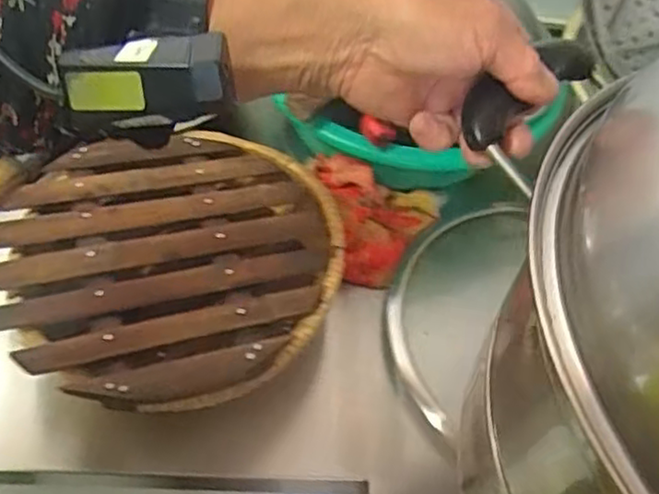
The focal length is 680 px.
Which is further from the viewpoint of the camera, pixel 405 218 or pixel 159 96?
pixel 405 218

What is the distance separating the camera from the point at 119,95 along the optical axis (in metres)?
0.278

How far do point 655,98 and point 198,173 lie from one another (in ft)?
1.415

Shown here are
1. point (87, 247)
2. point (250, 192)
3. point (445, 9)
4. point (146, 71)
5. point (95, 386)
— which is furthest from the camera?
point (250, 192)

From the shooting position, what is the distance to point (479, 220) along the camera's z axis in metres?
0.761

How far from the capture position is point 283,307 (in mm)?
549

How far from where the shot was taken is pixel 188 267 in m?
0.567

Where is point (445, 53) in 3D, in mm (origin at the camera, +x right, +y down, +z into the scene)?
(52, -87, 306)

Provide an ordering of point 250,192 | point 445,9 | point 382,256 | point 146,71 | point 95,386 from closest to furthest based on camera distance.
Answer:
point 146,71 → point 445,9 → point 95,386 → point 250,192 → point 382,256

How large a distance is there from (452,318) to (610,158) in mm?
459

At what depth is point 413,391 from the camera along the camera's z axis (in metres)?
0.649

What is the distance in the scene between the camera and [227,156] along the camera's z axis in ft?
2.147

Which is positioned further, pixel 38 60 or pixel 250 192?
pixel 250 192

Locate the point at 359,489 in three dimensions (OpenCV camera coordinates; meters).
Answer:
(0.027, 0.212, 0.596)

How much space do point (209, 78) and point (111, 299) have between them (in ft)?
1.031

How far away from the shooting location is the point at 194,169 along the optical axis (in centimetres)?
63.3

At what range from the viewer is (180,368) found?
506 mm

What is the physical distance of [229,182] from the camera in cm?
63.0

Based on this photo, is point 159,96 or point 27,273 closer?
point 159,96

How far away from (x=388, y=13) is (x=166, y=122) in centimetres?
10.8

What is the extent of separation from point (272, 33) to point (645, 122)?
0.544ft

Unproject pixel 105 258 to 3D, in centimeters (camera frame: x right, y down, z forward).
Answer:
(-18.4, 0.9, 56.1)

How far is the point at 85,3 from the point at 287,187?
357 mm
